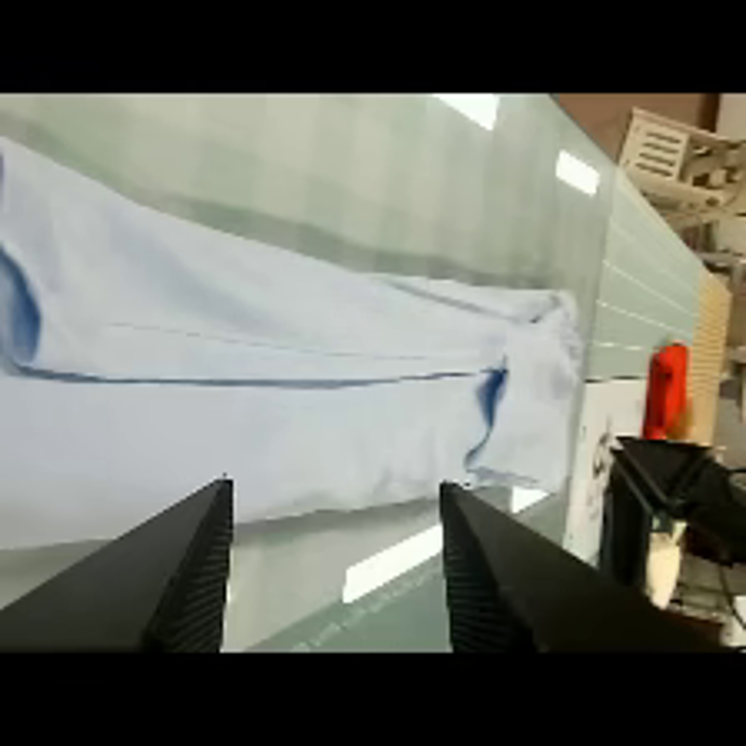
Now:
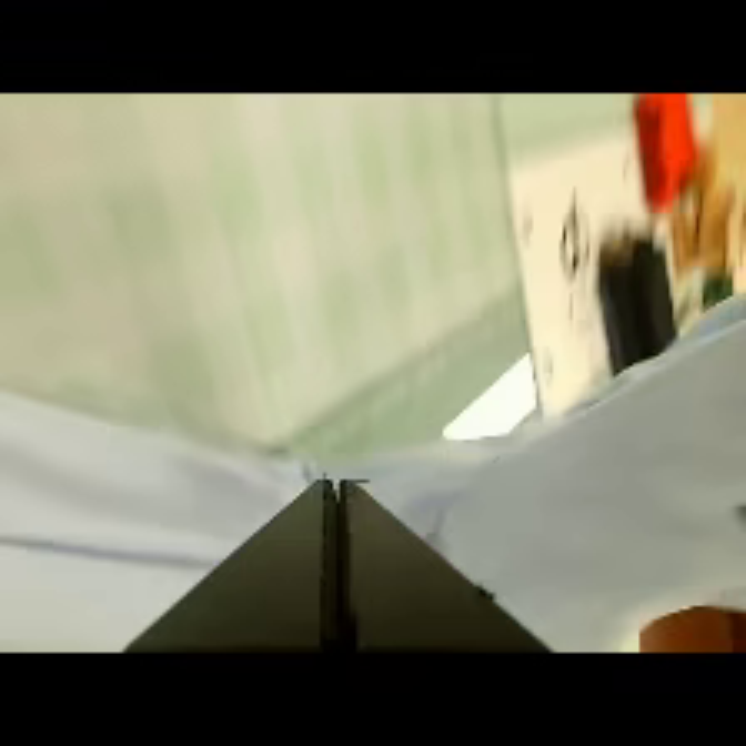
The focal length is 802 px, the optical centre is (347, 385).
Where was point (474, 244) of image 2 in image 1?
[556, 437]
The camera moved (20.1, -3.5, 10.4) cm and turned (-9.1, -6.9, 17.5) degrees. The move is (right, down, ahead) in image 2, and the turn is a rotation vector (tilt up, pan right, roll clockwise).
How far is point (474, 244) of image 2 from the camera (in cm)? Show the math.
Same point in image 1: (556, 437)
Lens distortion: small
Corrected for the turn = (556, 437) rotated by (9.1, 6.9, -17.5) degrees = (651, 227)
Shift in x = 651 - 474 = 177 px
Pixels from centre = 651 - 347 = 304 px
Depth = (focal length × move right - pixels from centre × move ahead) / shift = (802 × 20.1 - 304 × 10.4) / 177 = (16120.2 - 3161.6) / 177 = 12958.6 / 177 = 73.2 cm
